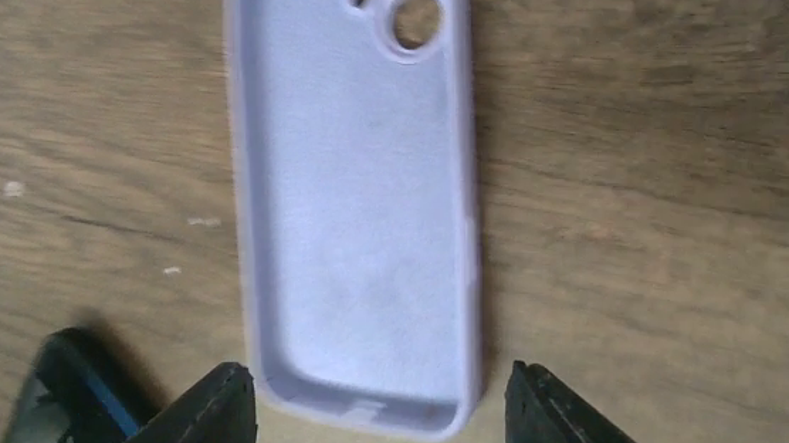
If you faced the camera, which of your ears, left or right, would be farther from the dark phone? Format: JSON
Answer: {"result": "left"}
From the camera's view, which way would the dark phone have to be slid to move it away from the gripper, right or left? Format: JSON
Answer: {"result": "left"}
